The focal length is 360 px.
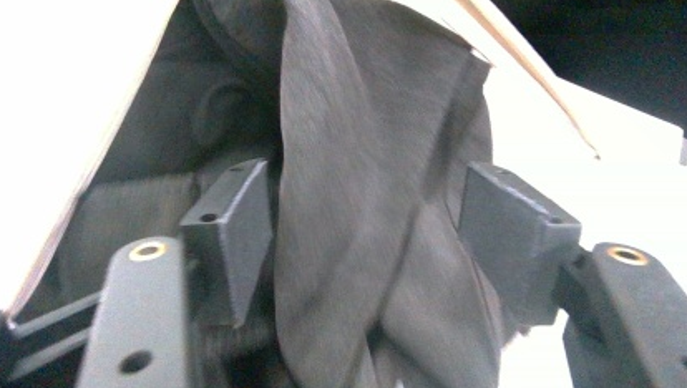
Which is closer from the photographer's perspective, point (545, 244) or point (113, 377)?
point (113, 377)

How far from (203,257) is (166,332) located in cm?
2.7

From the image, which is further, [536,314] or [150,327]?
[536,314]

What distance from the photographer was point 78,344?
0.07 m

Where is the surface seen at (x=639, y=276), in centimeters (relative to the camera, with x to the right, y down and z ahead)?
(5.5, 1.5, 6.7)

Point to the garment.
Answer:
(355, 163)

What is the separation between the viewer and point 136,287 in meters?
0.06

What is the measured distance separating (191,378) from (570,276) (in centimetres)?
7.4

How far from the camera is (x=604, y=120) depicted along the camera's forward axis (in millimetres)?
318

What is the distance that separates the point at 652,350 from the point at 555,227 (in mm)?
29

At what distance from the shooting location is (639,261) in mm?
70

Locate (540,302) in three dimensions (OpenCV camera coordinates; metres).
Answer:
(0.046, 0.025, 0.083)

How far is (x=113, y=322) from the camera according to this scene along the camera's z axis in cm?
5.6

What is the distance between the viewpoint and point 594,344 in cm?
6.6

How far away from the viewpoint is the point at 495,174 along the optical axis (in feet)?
0.33

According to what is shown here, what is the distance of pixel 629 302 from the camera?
61 mm

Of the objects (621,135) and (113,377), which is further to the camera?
(621,135)

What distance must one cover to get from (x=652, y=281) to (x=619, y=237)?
231 mm
